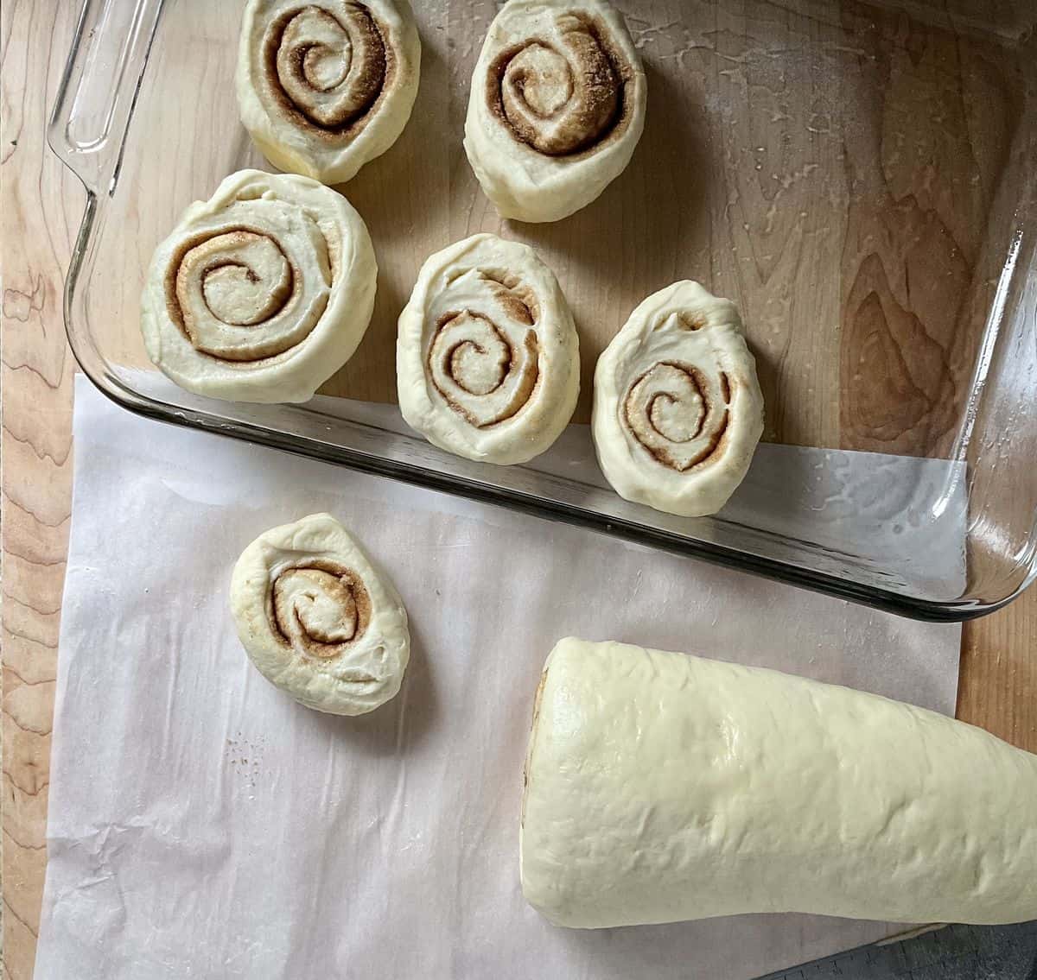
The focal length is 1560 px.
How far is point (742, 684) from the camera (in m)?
0.531
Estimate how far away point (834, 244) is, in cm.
56.2
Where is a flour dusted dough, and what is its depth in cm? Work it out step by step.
Position in the image: (259, 290)
Opposite edges: (168, 375), (351, 207)
Span in the image = √((351 − 168)² + (375 − 207)²) = 248 px
Actual span ≈ 8.3 cm
Distance from the camera = focal length × actual span ÷ span in the image = 1560 × 8.3 ÷ 248 = 52.2 cm
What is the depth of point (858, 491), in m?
0.558
